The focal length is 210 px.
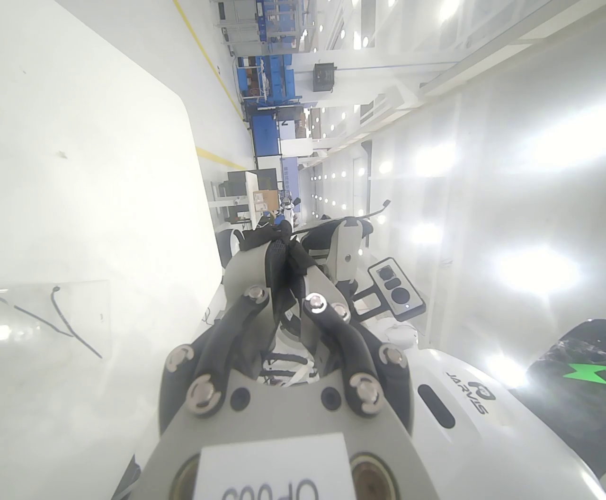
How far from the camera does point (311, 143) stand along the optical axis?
6603mm

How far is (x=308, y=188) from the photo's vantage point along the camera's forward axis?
691.1cm

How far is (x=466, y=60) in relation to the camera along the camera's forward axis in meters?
3.636

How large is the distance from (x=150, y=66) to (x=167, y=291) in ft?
6.940

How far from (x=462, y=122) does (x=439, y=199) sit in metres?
1.397

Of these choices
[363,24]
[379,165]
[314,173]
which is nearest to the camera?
[363,24]

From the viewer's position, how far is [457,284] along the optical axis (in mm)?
4168

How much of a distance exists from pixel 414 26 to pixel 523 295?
526.3 centimetres

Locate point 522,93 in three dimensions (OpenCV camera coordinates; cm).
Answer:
(343.9, -229.3, 313.5)

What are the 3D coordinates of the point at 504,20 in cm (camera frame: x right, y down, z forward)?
(320.1, -342.3, 316.9)

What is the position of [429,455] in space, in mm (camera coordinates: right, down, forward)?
(201, 302, 308)

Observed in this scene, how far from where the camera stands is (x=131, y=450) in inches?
12.30

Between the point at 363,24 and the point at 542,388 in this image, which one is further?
the point at 363,24

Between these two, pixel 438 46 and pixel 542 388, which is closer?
pixel 542 388

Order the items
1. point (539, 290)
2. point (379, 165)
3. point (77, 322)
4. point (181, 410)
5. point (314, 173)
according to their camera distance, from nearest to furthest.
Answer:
point (181, 410), point (77, 322), point (539, 290), point (379, 165), point (314, 173)

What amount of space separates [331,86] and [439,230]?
4.057 meters

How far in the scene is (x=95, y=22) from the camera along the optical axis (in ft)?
3.852

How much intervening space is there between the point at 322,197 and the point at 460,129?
3769 millimetres

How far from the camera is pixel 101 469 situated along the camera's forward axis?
0.866 feet

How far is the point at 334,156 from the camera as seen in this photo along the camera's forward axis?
22.717 feet

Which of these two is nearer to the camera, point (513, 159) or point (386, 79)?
point (513, 159)

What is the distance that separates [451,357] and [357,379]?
1.704 ft

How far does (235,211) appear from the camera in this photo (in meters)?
2.864
